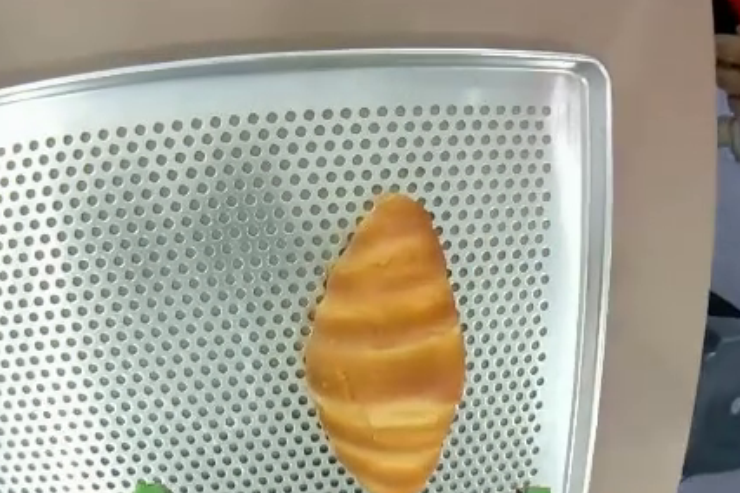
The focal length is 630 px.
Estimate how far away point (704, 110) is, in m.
0.295
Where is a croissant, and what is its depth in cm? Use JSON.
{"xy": [386, 351], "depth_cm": 25.4}
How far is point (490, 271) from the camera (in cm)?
30.1
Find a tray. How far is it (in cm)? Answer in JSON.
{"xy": [47, 334], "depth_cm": 27.2}
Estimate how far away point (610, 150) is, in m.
0.281
